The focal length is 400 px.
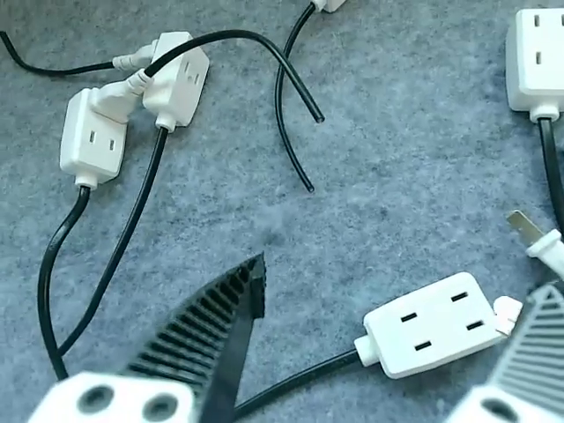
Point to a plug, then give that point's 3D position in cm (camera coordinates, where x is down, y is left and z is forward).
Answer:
(123,87), at (-6.9, 8.8, 22.3)

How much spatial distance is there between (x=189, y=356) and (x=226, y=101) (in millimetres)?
167

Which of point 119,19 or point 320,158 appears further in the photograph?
point 119,19

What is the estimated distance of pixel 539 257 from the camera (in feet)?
0.552

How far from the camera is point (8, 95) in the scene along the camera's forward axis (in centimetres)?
26.6

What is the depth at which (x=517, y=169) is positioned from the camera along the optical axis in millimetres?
185

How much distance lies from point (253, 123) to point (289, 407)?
0.466 ft

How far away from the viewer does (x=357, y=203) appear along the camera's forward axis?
0.643 ft

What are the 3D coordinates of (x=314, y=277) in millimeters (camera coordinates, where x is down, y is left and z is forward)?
(31, -15, 190)

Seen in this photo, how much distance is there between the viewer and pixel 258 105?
221 mm

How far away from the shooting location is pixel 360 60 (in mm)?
218

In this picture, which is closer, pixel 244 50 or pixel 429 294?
pixel 429 294

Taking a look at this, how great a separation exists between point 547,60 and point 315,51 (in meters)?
0.113

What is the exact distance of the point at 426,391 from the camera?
0.548ft

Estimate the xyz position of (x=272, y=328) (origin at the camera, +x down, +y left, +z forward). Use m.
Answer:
(0.054, 0.004, 0.184)

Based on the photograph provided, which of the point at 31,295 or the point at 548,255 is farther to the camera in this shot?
the point at 31,295

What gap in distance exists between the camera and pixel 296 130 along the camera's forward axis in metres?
0.214

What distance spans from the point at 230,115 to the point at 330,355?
0.136 m
